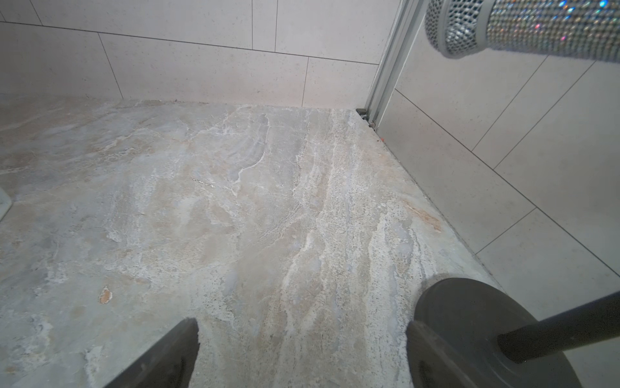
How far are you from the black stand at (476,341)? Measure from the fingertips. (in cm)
14.1cm
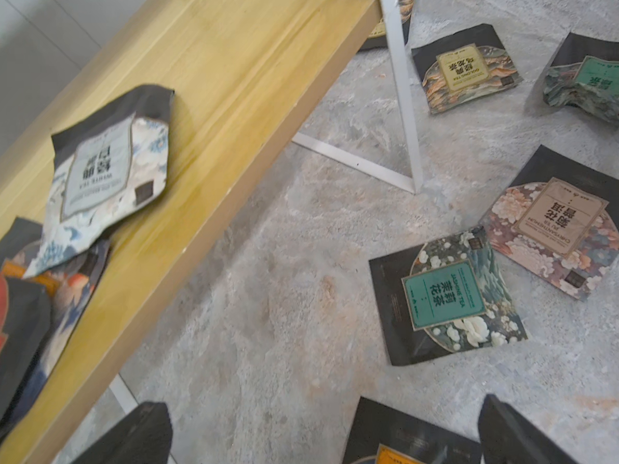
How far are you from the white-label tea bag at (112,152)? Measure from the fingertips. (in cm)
14.7cm
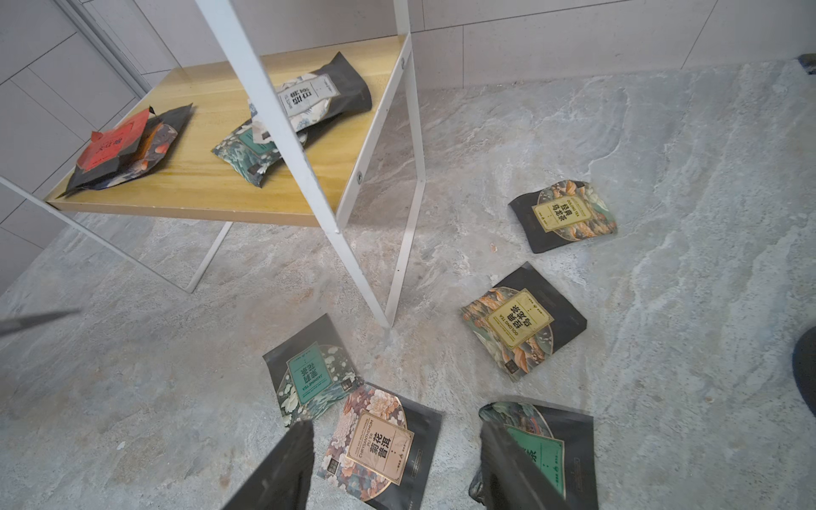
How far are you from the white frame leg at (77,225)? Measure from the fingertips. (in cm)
36.3cm
